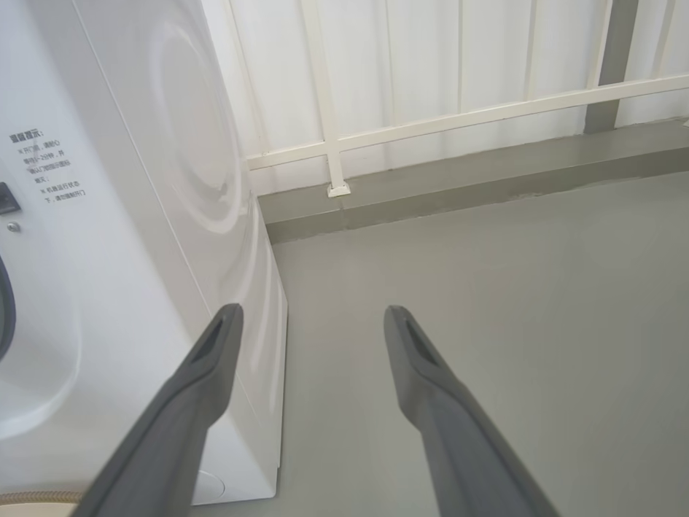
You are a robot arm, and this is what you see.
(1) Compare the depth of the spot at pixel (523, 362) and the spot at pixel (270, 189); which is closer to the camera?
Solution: The spot at pixel (523, 362).
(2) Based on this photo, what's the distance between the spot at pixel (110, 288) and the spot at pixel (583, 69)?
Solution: ~140.6 centimetres.
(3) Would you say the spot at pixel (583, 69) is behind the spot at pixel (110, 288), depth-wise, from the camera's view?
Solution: Yes.
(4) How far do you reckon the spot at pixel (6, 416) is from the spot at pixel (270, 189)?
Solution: ~104.1 centimetres.
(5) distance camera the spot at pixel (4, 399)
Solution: ~33.7 centimetres.
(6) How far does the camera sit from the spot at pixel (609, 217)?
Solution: ~98.0 centimetres.
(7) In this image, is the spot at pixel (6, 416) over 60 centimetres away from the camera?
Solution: No.
